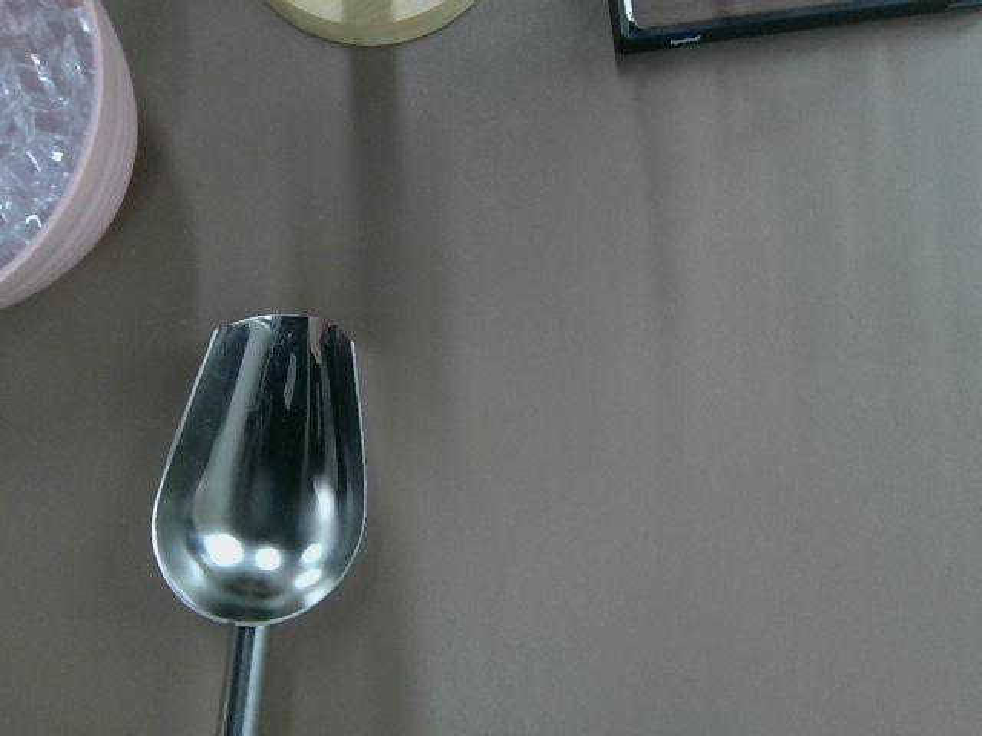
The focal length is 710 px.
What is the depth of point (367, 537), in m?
0.356
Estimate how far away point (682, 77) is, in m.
0.361
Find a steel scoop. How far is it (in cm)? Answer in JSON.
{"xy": [261, 459], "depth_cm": 32.4}
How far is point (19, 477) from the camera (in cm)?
35.8
